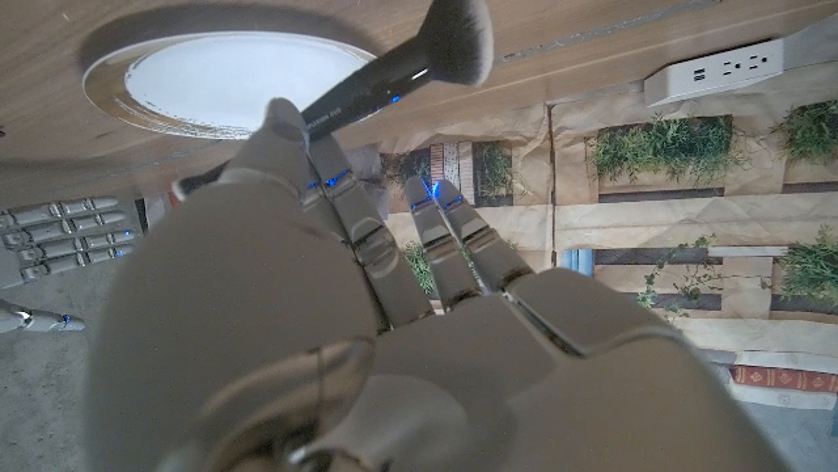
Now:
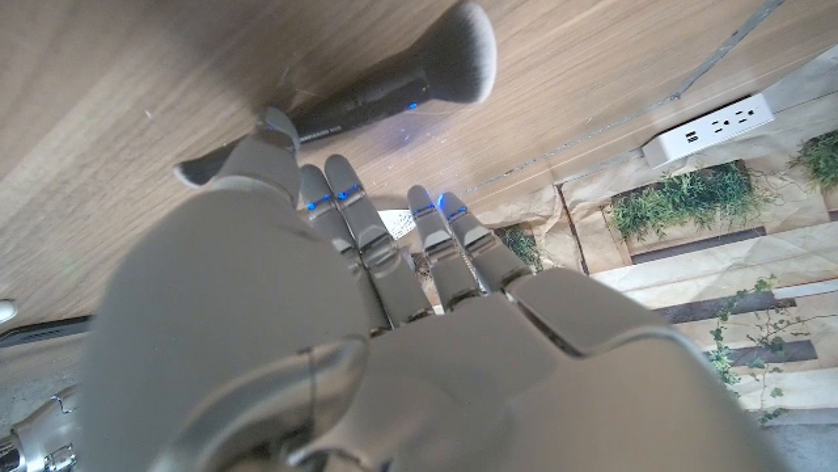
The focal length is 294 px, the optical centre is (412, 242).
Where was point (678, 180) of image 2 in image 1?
[667, 125]
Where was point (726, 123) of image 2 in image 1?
[736, 67]
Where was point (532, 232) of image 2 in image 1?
[511, 152]
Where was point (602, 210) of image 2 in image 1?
[586, 142]
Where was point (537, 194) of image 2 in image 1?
[525, 112]
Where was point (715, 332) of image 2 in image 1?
[649, 277]
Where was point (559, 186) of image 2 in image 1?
[550, 107]
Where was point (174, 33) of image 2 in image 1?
out of view
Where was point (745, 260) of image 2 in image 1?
[697, 217]
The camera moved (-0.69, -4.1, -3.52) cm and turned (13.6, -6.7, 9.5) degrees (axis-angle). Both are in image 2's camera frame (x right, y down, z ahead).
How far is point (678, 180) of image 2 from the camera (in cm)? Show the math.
Same point in image 1: (667, 125)
Lens distortion: small, but non-square pixels can throw off triangulation
Depth ≈ 54.0 cm
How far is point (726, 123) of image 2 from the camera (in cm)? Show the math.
Same point in image 1: (736, 67)
Lens distortion: small, but non-square pixels can throw off triangulation
Depth ≈ 46.0 cm
